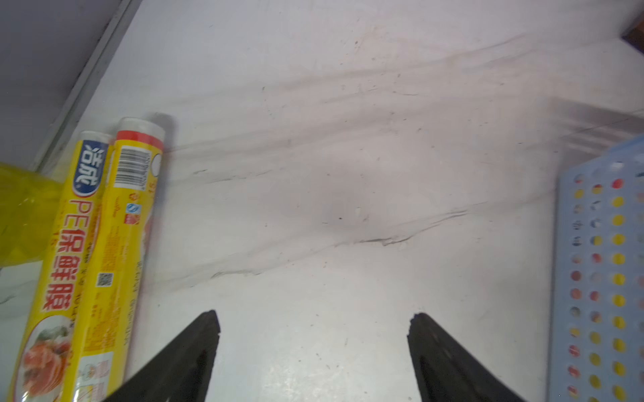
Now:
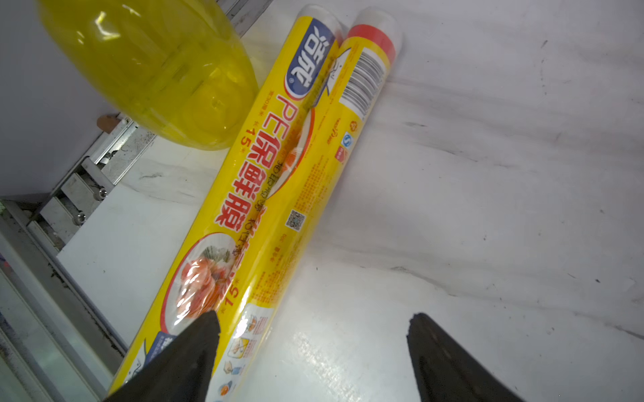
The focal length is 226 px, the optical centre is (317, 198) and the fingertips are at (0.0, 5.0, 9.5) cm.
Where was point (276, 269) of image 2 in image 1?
[100, 321]
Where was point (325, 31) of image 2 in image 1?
[96, 144]
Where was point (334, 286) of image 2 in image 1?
[175, 311]
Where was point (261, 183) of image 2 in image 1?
[78, 265]
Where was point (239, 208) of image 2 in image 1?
[62, 291]
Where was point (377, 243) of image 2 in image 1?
[196, 264]
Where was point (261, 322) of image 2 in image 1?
[101, 366]
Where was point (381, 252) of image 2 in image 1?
[201, 269]
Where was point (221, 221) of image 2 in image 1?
[48, 307]
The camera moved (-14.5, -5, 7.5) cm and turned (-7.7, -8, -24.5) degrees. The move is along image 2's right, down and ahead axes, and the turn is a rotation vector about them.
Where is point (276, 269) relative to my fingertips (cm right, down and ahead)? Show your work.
Same point in image 1: (100, 321)
Lens distortion: small
Without the rotation = (100, 321) rotated by (7.7, 8, 24.5) degrees = (139, 195)
Disparity in x = 139 − 276 = -137 px
Pixels from centre = 139 − 317 = -178 px
Depth = (focal length × move right − pixels from centre × move ahead) / disparity = (226 × (-14.5) − (-178) × 7.5) / (-137) = (-3277 − (-1335)) / (-137) = -1942 / (-137) = 14.2 cm
Right of the camera ≈ -2.6 cm
Down from the camera ≈ 4.2 cm
Offset = (right, down, depth) − fingertips = (-2.6, 4.2, 14.2) − (0.0, 5.0, 9.5) = (-2.6, -0.8, 4.7) cm
Between the fingers? no
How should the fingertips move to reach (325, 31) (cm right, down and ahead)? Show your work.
Same point in image 1: (96, 144)
Lens distortion: small
Without the rotation = (96, 144) rotated by (7.7, 8, 24.5) degrees = (183, 41)
Disparity in x = 183 − 325 = -142 px
Pixels from centre = 183 − 317 = -134 px
Depth = (focal length × move right − pixels from centre × move ahead) / disparity = (226 × (-14.5) − (-134) × 7.5) / (-142) = (-3277 − (-1005)) / (-142) = -2272 / (-142) = 16.0 cm
Right of the camera ≈ 0.6 cm
Down from the camera ≈ -11.0 cm
Offset = (right, down, depth) − fingertips = (0.6, -11.0, 16.0) − (0.0, 5.0, 9.5) = (0.6, -16.0, 6.5) cm
Between the fingers? no
